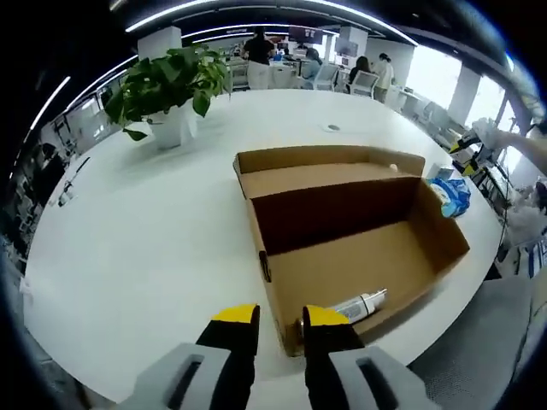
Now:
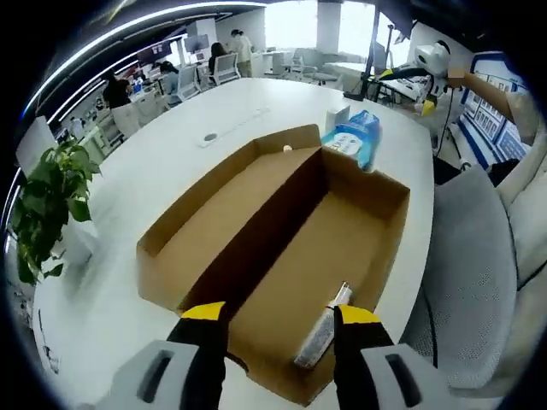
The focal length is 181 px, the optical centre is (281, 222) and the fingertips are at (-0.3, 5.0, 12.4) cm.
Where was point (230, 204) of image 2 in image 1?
[334, 173]
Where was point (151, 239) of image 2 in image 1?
[253, 159]
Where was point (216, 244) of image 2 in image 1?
[303, 183]
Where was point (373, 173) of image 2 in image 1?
[450, 219]
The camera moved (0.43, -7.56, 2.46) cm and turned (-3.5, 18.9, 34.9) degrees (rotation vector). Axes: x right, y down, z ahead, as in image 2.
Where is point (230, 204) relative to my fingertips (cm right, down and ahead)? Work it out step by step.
Match in image 1: (334, 173)
Lens distortion: too large to triangulate
Depth by eye ≈ 24.3 cm
Right of the camera ≈ -7.2 cm
Down from the camera ≈ -2.5 cm
From the fingertips = (right, down, depth) - fingertips = (-7.2, -2.5, 24.3) - (-0.3, 5.0, 12.4) = (-6.9, -7.5, 11.9) cm
Between the fingers? no
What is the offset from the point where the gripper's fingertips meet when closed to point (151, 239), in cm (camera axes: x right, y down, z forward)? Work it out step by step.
Match in image 1: (253, 159)
Lens distortion: too large to triangulate
Depth by eye ≈ 23.5 cm
Right of the camera ≈ -21.0 cm
Down from the camera ≈ 2.7 cm
From the fingertips = (right, down, depth) - fingertips = (-21.0, 2.7, 23.5) - (-0.3, 5.0, 12.4) = (-20.7, -2.3, 11.1) cm
Between the fingers? no
